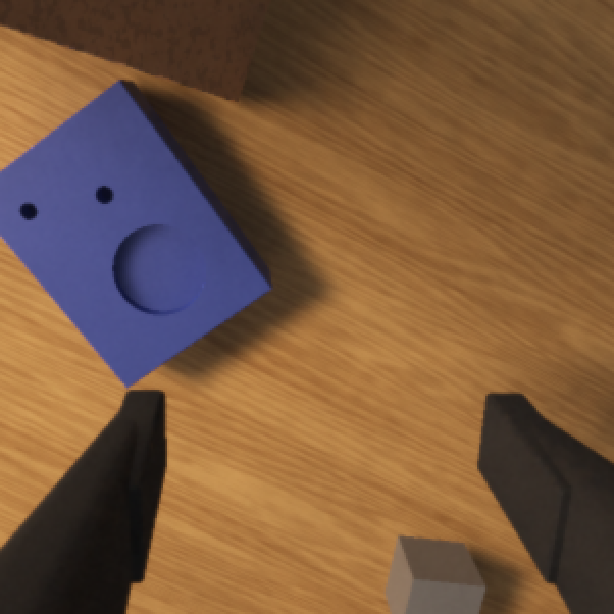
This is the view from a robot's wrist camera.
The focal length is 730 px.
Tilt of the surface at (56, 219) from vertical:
90°
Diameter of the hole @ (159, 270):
3 centimetres
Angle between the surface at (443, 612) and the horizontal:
0°
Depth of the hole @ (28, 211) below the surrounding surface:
1 centimetre
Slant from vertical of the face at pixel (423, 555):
0°
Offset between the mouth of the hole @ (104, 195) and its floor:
1 centimetre
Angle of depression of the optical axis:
73°
